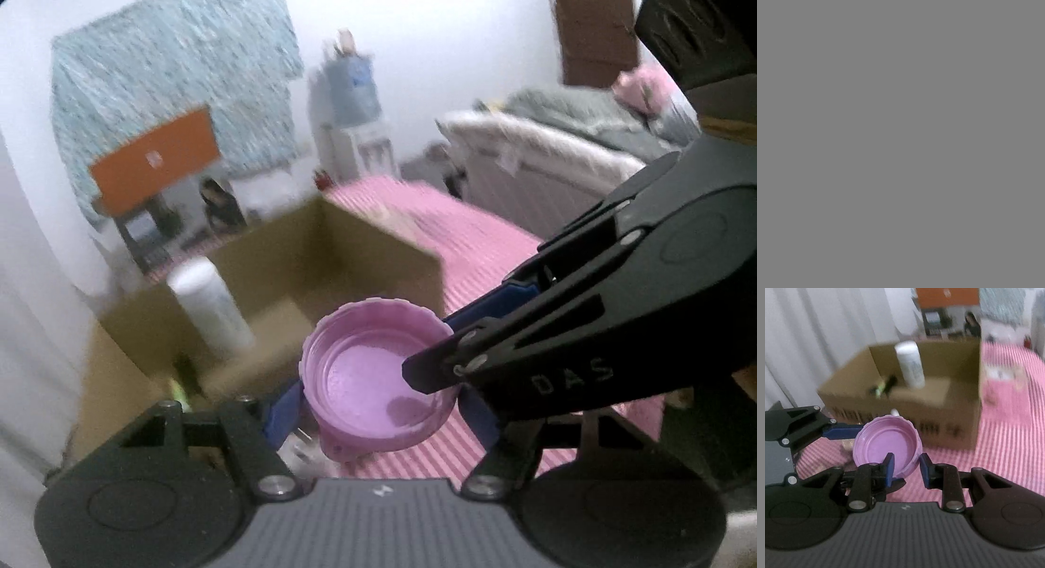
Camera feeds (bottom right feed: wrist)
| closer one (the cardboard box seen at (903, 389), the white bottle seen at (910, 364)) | The white bottle |
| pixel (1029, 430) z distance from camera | 28.7 centimeters |
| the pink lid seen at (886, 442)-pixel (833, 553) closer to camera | Pixel (833, 553) |
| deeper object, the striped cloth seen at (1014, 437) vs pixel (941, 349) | Pixel (941, 349) |
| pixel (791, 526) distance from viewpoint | 4.1 centimeters |
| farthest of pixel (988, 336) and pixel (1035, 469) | Pixel (988, 336) |
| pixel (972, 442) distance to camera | 26.0 centimeters |
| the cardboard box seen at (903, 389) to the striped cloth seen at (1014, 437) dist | 30.2 centimeters |
